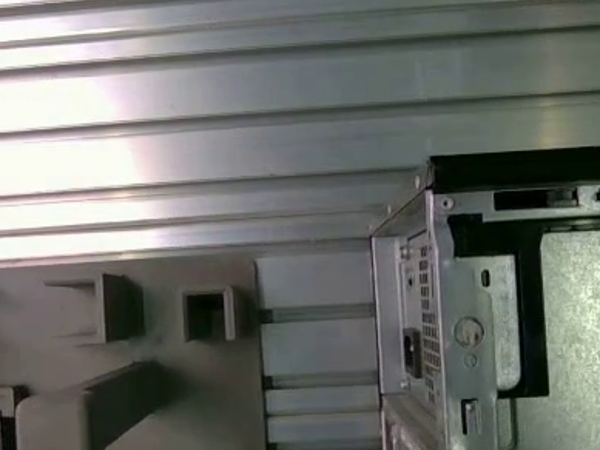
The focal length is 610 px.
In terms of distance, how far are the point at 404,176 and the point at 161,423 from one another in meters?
0.207

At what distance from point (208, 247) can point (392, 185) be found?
0.382 feet

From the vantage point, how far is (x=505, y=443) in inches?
7.94

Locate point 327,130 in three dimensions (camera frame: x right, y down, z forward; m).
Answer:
(0.016, -0.057, 0.379)

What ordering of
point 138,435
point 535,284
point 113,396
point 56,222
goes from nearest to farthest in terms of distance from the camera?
point 535,284
point 113,396
point 138,435
point 56,222

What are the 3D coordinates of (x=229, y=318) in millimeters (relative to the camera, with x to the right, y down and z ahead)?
(-38, 50, 321)

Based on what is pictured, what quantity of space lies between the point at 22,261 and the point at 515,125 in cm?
31.2

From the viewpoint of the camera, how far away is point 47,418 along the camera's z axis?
215 mm

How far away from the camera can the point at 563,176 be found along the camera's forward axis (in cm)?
20.2

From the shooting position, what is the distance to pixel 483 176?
0.661 ft

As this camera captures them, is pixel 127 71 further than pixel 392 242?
Yes

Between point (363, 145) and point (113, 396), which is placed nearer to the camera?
point (113, 396)

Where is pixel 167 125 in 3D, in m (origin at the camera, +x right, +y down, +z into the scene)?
(-0.082, -0.061, 0.380)

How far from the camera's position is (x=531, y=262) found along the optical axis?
7.84 inches

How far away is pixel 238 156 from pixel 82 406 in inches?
7.78

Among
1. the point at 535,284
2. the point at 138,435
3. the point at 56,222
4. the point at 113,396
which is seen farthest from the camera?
the point at 56,222

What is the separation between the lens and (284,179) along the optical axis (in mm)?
375

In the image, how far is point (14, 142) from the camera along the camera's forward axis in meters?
0.379

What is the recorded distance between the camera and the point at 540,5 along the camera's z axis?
0.387m

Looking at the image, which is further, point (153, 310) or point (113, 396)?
point (153, 310)

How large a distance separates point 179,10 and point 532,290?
0.287 metres

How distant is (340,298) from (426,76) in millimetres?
144

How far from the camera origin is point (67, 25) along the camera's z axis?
387 mm
